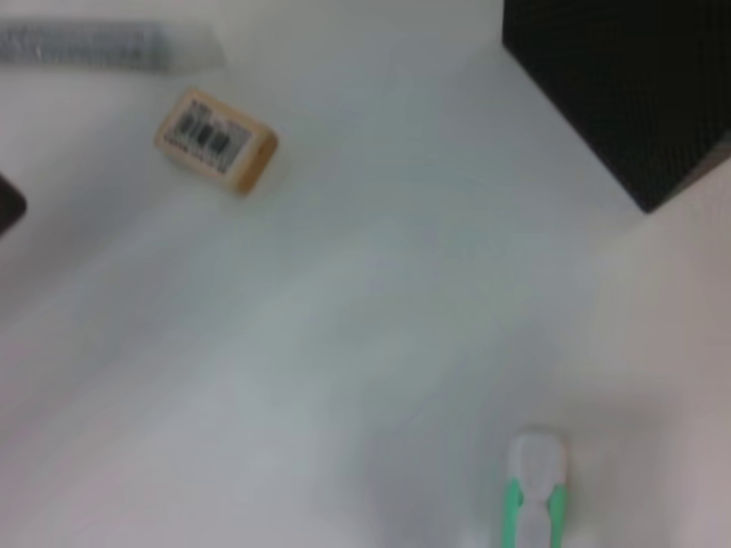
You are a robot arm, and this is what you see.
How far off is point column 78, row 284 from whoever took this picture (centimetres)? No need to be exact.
~22 cm
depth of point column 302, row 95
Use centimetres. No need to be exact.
~22 cm
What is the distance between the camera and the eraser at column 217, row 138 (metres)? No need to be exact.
~0.21 m
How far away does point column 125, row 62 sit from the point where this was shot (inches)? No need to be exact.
~9 in
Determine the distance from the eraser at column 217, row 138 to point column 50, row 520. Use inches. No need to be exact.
~5 in
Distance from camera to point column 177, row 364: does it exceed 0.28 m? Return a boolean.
false
